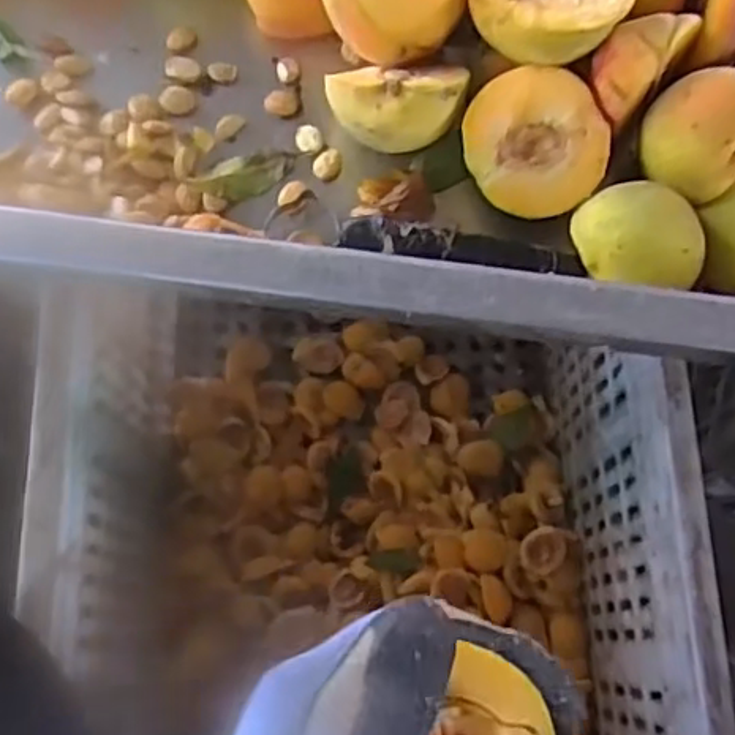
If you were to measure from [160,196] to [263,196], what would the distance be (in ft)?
0.145

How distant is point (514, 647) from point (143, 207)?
235mm

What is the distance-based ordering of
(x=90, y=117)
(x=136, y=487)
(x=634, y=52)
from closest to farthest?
(x=634, y=52)
(x=90, y=117)
(x=136, y=487)

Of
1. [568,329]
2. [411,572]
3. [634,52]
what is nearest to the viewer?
[568,329]

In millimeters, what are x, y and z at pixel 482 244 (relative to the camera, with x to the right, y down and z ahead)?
(46, -50, 359)

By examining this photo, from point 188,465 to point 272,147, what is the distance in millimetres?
404

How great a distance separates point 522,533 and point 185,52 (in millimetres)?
426

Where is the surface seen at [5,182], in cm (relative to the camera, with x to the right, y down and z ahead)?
(-15.8, -8.1, 38.6)

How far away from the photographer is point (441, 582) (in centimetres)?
65.1

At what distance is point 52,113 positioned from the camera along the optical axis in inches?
15.77

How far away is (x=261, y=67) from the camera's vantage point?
1.370 ft

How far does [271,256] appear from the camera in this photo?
325 mm

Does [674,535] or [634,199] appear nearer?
[634,199]

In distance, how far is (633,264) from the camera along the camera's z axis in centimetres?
34.0

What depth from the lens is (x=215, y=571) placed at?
2.298 feet

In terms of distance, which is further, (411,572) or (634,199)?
(411,572)

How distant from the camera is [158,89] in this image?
405 millimetres

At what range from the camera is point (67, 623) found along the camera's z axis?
19.45 inches

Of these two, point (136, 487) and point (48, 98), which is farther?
point (136, 487)

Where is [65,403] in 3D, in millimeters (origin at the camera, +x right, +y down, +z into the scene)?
(-173, 21, 508)

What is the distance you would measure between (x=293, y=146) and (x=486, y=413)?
41.3 cm

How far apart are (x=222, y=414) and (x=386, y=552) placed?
0.186 metres

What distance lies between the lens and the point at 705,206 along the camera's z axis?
1.182ft
